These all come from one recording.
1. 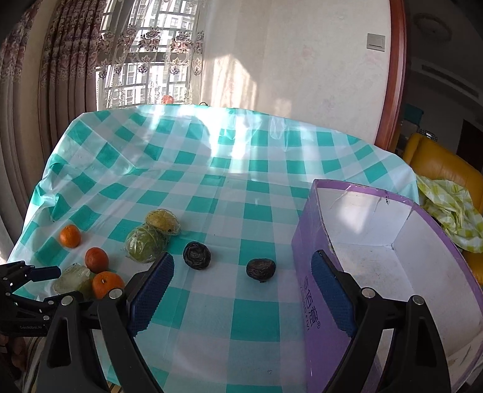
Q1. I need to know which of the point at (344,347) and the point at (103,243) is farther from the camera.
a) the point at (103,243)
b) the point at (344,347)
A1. a)

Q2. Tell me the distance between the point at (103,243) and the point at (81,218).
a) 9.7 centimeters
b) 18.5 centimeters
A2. a)

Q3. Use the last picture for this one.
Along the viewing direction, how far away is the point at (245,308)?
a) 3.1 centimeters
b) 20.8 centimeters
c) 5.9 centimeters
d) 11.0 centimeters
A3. b)

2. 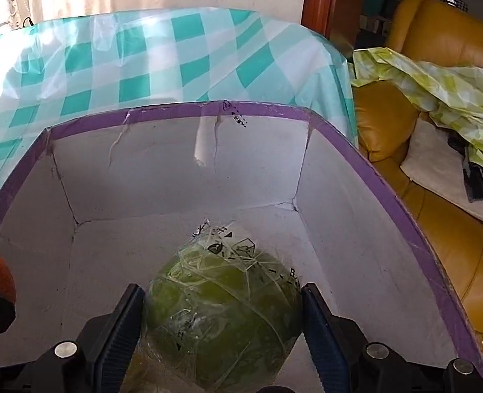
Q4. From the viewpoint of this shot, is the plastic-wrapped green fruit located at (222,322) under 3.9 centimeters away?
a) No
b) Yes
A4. a)

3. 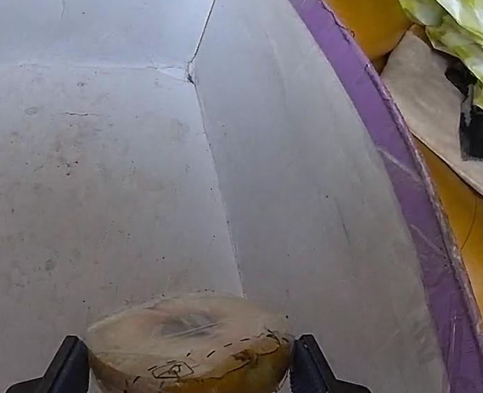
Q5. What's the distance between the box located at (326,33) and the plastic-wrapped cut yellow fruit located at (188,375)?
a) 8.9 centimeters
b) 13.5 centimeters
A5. b)

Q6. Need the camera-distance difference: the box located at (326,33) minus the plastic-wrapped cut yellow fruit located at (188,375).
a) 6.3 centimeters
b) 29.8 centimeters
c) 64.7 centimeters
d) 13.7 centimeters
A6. a)

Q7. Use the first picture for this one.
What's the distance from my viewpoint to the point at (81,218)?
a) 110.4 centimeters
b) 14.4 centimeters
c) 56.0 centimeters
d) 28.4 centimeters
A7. d)

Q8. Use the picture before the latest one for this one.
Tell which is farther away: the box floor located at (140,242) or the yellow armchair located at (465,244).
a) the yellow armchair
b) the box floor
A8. a)

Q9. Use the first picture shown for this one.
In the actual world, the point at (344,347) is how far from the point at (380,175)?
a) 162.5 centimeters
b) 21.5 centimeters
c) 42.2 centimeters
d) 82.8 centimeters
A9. c)

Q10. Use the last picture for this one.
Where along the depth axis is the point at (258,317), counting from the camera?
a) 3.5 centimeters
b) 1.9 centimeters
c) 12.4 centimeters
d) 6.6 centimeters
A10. c)

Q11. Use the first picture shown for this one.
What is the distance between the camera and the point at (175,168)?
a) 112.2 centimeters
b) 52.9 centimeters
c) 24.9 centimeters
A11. b)

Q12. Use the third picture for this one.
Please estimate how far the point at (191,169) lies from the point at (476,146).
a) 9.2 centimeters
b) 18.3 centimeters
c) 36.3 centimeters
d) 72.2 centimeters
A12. d)

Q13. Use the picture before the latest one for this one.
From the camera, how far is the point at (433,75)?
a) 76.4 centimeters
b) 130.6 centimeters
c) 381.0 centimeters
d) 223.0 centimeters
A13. a)

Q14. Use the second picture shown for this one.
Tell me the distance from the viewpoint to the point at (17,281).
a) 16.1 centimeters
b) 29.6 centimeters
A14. a)

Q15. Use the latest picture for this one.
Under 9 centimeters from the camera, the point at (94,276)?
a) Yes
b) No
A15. b)

